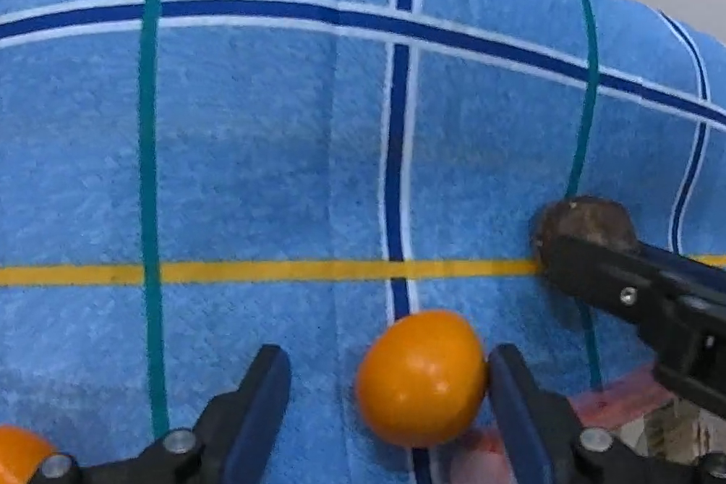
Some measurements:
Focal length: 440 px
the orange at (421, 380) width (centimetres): 3.6
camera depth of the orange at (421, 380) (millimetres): 109
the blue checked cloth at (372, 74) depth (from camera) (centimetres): 13.1
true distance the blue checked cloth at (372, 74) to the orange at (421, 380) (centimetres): 9.2
